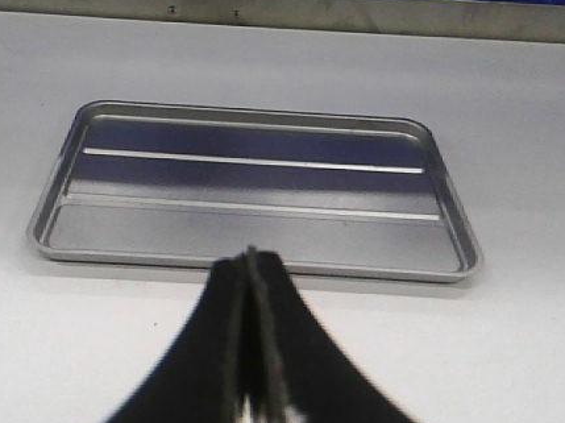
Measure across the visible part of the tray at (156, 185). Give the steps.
Real size ≈ 23.9 cm
Edge pixels: (51, 178), (459, 203)
Size in the image = √((459 - 51)² + (203 - 178)²) = 409 px
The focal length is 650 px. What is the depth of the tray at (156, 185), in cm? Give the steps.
Depth = focal length × real size / size in the image = 650 × 23.9 / 409 = 38.0 cm
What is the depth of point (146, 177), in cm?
39.1
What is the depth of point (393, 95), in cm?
49.8
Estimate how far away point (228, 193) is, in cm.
38.4
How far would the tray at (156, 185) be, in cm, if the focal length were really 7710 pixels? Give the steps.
Depth = focal length × real size / size in the image = 7710 × 23.9 / 409 = 450.5 cm
